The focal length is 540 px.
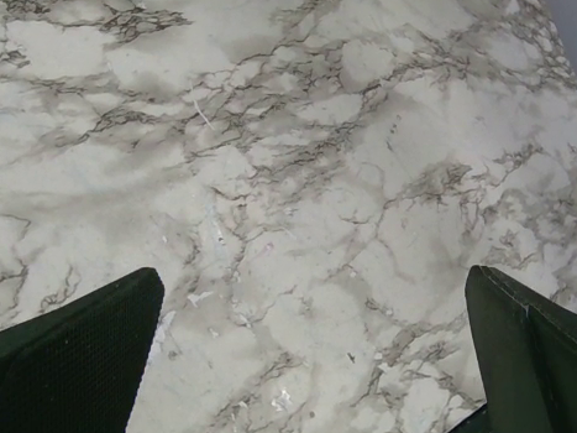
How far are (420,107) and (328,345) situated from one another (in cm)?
26.3

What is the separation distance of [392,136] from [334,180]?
0.289 feet

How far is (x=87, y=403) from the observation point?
4.24 inches

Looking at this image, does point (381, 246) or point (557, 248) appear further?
point (557, 248)

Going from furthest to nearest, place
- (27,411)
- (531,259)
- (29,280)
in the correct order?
(531,259) → (29,280) → (27,411)

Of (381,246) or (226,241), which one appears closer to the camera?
(226,241)

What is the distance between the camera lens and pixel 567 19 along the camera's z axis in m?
0.732

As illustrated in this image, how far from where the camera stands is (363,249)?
44.4cm

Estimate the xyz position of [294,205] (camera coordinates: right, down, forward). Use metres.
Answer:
(0.006, -0.008, 0.421)

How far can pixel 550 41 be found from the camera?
2.292 ft

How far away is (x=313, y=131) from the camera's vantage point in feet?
1.473

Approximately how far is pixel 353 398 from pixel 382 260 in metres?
0.116

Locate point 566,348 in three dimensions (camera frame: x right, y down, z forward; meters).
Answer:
(0.047, 0.022, 0.086)

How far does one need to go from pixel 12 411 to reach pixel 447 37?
23.21 inches

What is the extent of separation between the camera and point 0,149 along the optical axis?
329mm

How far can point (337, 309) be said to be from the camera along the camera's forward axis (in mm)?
415

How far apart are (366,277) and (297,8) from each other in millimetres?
246

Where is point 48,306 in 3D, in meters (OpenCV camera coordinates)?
(-0.136, 0.051, 0.319)

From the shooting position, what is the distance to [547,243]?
22.73 inches

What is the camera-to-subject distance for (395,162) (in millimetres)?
490

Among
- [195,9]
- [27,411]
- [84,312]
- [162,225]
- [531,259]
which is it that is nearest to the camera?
[27,411]

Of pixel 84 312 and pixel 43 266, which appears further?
pixel 43 266

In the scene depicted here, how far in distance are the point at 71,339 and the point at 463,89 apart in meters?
0.547
